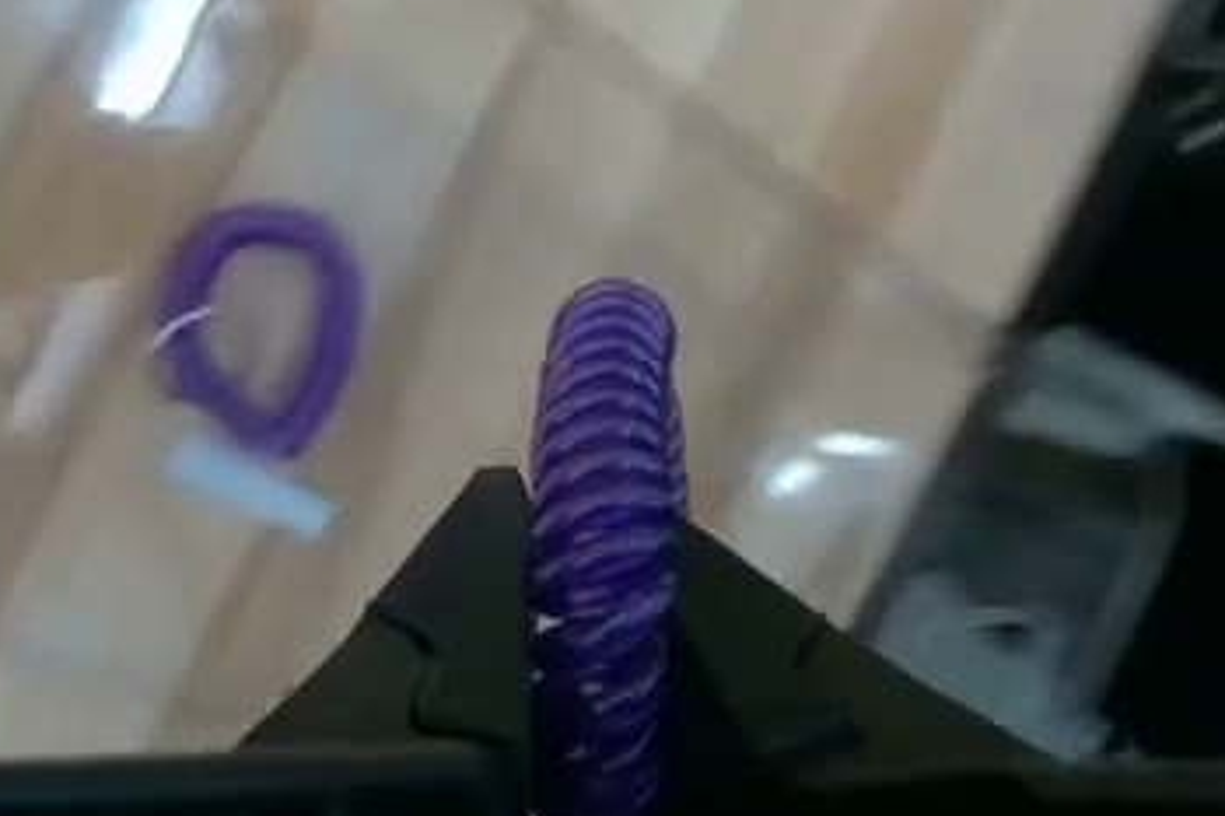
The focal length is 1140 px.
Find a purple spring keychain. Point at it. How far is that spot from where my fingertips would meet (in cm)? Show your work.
Where the fingertips would meet: at (577, 527), depth ≈ 11.0 cm
Purple spring keychain: at (271, 429), depth ≈ 25.8 cm
Ahead = object depth − fingertip depth = 25.8 − 11.0 = 14.8 cm
Right of the fingertips ≈ -5.6 cm
Down from the fingertips ≈ 0.4 cm
Straight-line distance = √(ahead² + right² + down²) = √(14.8² + (-5.6)² + 0.4²) = 15.8 cm
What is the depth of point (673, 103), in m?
0.286
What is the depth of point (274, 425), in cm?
25.9
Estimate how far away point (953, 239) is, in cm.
33.9
